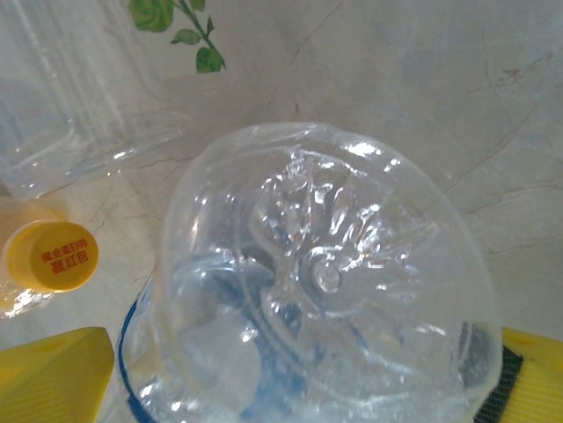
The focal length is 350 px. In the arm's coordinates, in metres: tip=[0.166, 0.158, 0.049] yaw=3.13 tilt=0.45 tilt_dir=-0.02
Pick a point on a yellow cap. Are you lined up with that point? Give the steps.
Yellow cap: pixel (51, 256)
Going straight down, the gripper lands at: (305, 305)
Gap right in the image ~ -0.108 m
Gap up in the image ~ -0.004 m
Image right, in the arm's axes = (cos(yaw), sin(yaw)) = (cos(3.13), sin(3.13)) = (-1.000, 0.012)
Image up, in the arm's axes = (-sin(yaw), cos(yaw)) = (-0.012, -1.000)
Move = gap right * image right + gap up * image up = -0.108 * (-1.000, 0.012) + (-0.004) * (-0.012, -1.000) = (0.108, 0.003) m
New position = tip + move = (0.166, 0.158) + (0.108, 0.003) = (0.274, 0.161) m
Distance to move = sqrt(0.108**2 + 0.003**2) = 0.108 m
Lined up (within 0.02 m)? 0.108 >= 0.02, so no
